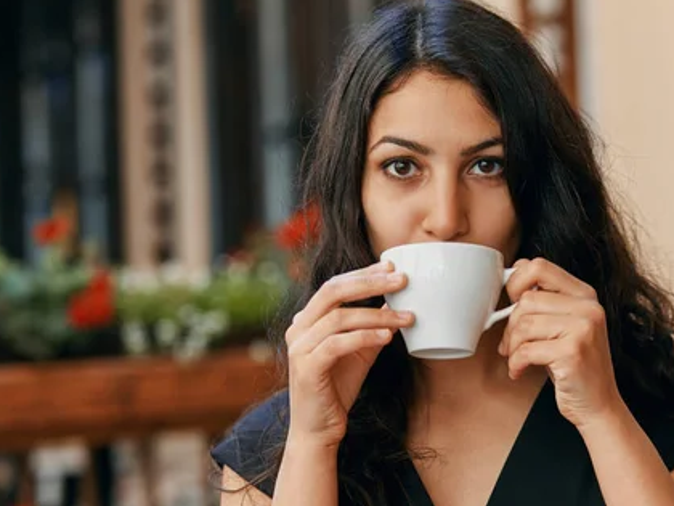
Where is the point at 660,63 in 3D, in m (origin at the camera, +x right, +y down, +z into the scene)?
(0.78, -0.46, 3.67)

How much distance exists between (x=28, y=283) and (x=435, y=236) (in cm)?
208

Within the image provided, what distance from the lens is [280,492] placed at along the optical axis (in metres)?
1.22

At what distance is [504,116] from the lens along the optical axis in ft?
3.99

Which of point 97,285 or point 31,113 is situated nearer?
point 97,285

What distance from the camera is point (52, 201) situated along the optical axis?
8.72m

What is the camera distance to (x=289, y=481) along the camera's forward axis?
1.22 metres

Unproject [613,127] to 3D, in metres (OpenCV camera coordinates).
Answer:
(0.70, -0.31, 3.82)

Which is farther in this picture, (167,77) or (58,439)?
(167,77)

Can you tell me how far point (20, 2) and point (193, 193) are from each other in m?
2.60

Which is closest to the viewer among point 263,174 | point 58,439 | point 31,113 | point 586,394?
point 586,394

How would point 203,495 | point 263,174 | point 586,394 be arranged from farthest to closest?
point 263,174 → point 203,495 → point 586,394

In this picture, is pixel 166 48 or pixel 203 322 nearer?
pixel 203 322

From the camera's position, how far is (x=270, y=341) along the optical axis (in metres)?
1.47

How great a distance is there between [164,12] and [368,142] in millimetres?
6494

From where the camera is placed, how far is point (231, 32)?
6.93 metres

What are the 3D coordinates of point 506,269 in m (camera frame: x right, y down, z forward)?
(0.13, 0.01, 1.20)

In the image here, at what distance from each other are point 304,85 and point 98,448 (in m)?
2.04

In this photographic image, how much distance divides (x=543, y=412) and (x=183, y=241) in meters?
6.12

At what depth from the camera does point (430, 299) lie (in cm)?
114

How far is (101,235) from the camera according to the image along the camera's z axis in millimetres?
8313

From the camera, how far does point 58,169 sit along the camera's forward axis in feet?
28.8

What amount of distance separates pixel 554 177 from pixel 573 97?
262 cm
